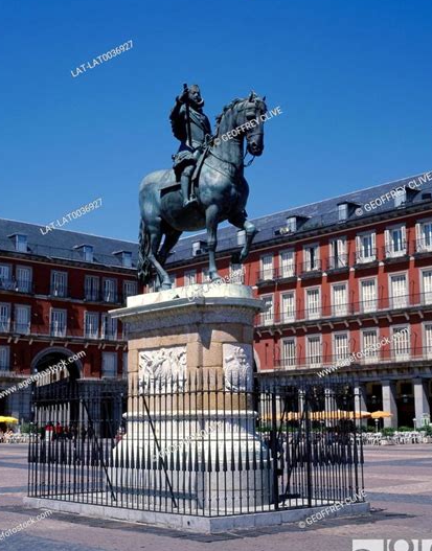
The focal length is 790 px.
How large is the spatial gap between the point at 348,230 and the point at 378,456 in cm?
2843

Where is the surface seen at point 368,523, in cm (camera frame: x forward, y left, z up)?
(1019, -197, -320)

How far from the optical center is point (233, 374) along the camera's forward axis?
11.6 meters

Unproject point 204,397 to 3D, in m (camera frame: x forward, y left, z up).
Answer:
(11.61, 0.17, -1.80)

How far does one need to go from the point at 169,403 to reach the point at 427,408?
131 feet

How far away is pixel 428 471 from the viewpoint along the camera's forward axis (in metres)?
20.2

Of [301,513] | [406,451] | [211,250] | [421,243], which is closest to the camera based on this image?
[301,513]

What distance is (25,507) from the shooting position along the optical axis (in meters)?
12.4

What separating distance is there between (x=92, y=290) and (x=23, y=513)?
5276 centimetres

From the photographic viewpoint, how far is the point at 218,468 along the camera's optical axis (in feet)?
32.9

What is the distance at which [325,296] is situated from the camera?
55962mm

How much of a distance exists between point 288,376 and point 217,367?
147 ft

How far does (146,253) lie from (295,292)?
44942mm

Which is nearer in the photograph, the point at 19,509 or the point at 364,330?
the point at 19,509

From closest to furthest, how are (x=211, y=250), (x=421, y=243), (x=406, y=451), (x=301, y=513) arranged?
(x=301, y=513) → (x=211, y=250) → (x=406, y=451) → (x=421, y=243)

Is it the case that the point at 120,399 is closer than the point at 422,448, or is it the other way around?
the point at 120,399

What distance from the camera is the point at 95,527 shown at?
1007 centimetres

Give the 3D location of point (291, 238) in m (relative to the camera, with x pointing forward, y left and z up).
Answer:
(58.14, -5.53, 2.69)

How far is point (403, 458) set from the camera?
86.4ft

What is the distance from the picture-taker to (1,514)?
11.5 m

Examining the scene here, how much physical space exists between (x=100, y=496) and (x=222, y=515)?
3339 mm

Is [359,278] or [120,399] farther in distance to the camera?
[359,278]

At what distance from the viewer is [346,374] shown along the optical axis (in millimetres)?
53310
